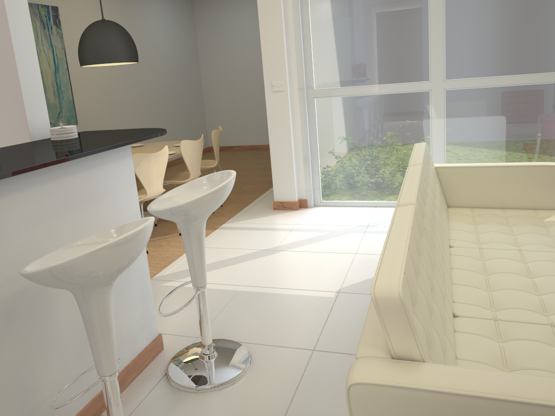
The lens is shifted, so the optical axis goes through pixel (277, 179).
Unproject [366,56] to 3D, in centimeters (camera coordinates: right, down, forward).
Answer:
(89, -124, 479)

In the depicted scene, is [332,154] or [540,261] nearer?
[540,261]

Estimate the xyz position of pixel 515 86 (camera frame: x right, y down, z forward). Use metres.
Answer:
(2.21, -0.86, 4.44)

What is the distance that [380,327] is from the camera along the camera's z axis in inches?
53.1

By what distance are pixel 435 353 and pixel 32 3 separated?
6103 millimetres

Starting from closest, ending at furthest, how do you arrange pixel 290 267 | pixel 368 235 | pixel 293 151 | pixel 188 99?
pixel 290 267, pixel 368 235, pixel 293 151, pixel 188 99

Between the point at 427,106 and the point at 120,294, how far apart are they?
11.5ft

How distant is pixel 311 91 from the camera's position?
504 cm

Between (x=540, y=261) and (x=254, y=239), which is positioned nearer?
(x=540, y=261)

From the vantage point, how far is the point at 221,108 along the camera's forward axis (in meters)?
9.81

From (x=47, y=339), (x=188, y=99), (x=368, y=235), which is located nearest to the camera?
(x=47, y=339)

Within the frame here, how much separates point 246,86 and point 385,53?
202 inches

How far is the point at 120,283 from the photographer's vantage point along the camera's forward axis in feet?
7.76

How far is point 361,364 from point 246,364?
1405mm

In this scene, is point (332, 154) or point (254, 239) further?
point (332, 154)

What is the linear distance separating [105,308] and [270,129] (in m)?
3.64

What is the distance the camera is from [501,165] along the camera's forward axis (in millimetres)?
3223

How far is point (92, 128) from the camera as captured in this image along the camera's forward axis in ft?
22.1

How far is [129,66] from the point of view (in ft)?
24.7

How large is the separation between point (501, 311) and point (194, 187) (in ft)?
5.07

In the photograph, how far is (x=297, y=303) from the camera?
3.12m

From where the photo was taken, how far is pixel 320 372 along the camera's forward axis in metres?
2.39

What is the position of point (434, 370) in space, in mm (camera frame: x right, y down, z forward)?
(374, 453, 1140)
